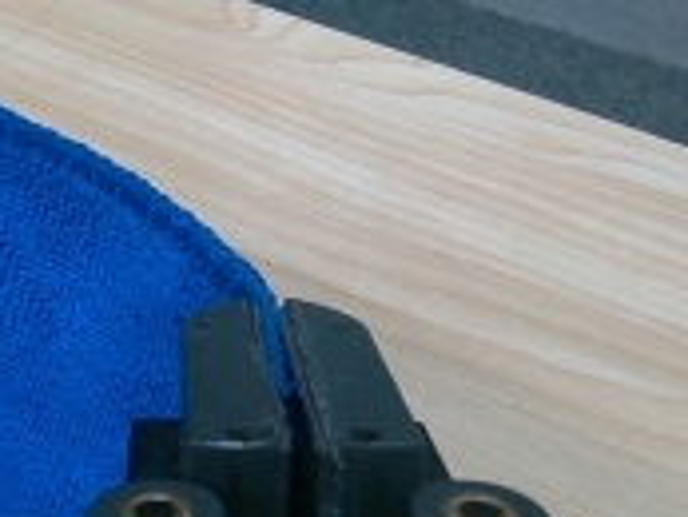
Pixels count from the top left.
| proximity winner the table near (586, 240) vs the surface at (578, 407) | The surface at (578, 407) |
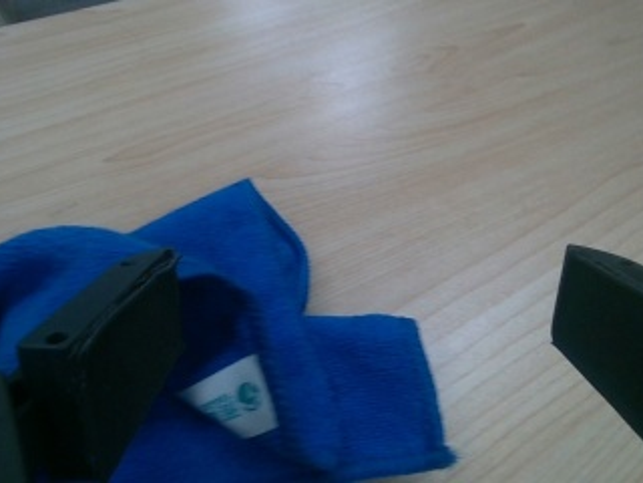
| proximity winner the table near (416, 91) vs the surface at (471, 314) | The surface at (471, 314) |
